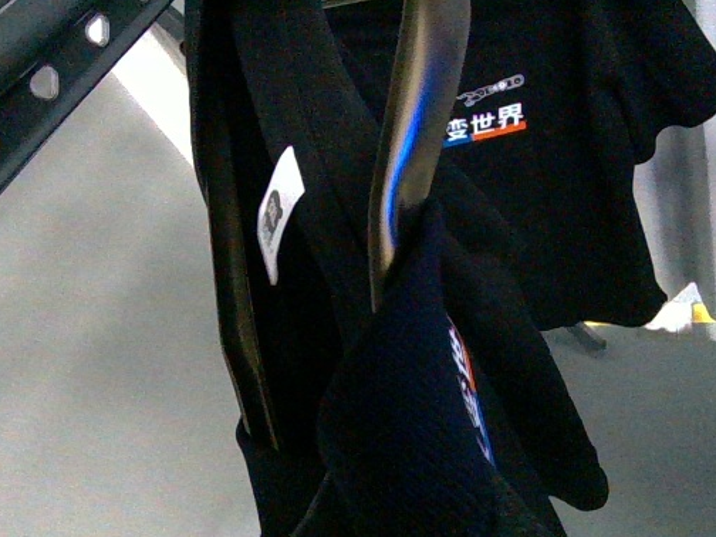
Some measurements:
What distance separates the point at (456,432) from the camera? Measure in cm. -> That's 7.0 cm.
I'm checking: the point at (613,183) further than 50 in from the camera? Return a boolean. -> False
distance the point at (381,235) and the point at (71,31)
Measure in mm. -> The distance is about 310 mm.
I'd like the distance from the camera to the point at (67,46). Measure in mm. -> I'd say 311 mm.
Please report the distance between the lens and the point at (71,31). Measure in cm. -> Close to 31.3 cm.
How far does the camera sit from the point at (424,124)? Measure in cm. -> 8.3 cm, roughly.
